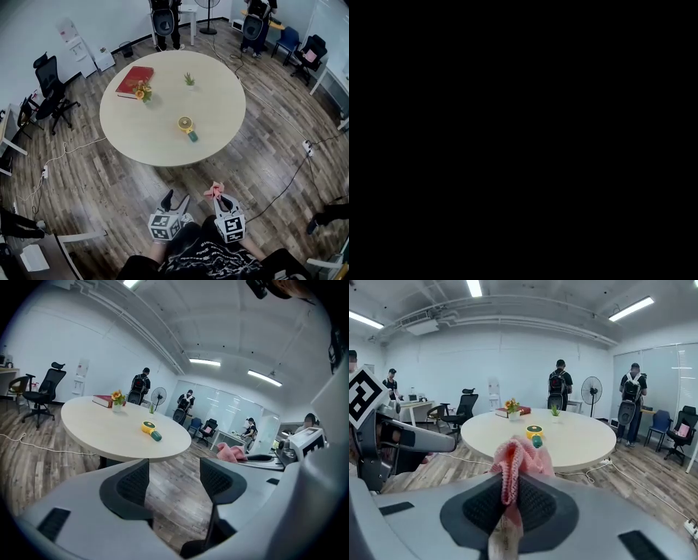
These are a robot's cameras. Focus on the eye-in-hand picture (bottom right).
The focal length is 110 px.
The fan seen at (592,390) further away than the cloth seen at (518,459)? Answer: Yes
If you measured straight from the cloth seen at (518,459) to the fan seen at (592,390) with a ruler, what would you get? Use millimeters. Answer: About 3706 mm apart.
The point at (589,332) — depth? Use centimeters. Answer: Depth: 264 cm.
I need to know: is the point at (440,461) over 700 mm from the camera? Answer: Yes
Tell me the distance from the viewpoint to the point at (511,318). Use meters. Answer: Roughly 2.23 m.
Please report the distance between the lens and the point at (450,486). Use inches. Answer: The point at (450,486) sits about 2 in away.
